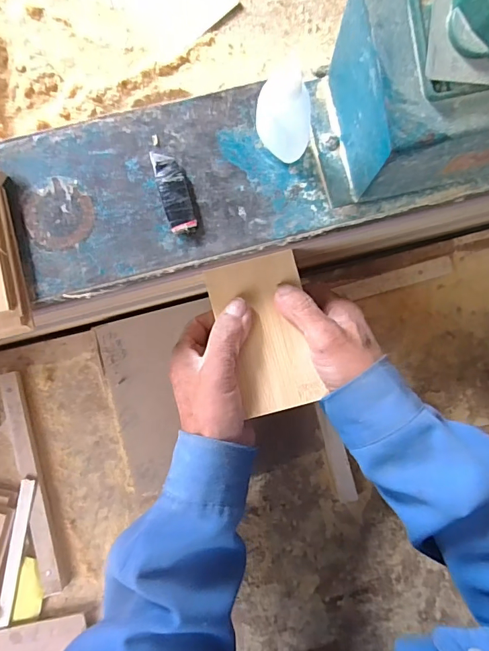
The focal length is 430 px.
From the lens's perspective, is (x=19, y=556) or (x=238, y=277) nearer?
(x=238, y=277)

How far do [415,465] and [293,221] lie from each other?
199 mm

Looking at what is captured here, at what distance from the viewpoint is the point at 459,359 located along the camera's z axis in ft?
1.560

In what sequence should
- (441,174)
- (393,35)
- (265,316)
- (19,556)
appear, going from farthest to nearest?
1. (19,556)
2. (265,316)
3. (441,174)
4. (393,35)

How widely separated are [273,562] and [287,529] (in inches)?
1.47

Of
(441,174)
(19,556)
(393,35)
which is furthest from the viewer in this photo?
(19,556)

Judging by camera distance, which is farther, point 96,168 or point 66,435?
point 66,435

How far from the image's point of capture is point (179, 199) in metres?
0.326

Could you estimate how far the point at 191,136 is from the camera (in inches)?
13.22

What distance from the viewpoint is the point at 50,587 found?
445 mm

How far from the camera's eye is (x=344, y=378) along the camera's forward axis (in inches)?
12.71

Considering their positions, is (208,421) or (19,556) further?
(19,556)

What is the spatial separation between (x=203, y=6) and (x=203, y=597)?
0.580 metres

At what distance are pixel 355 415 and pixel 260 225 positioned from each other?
0.160m

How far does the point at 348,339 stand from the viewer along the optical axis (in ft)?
1.090

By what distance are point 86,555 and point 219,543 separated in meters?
0.215

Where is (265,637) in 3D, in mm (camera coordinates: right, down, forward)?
(22, 326, 455)

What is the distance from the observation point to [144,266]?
33.1cm

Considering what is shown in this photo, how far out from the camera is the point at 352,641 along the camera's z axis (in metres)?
0.452

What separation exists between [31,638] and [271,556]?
0.848ft

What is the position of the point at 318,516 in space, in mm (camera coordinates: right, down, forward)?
(78, 204, 464)

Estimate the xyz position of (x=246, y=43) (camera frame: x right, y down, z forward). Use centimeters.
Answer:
(0.3, -31.5, 48.6)

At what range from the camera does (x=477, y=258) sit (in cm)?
48.1
